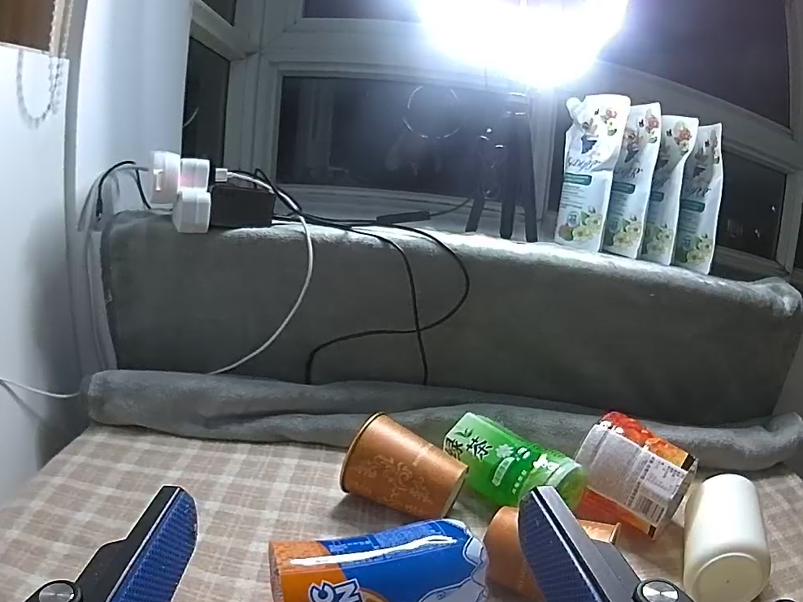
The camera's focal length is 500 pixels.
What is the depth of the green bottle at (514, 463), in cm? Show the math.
Physical size ~ 5.7 cm
Opposite edges: (495, 505), (525, 440)
Size in pixels = sqrt((525 - 495)**2 + (505 - 440)**2) = 72 px
Distance from the camera = focal length * physical size / size in pixels = 500 * 5.7 / 72 = 39.6 cm
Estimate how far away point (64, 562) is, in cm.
29.3
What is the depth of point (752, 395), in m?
0.481
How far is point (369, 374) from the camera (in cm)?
50.6
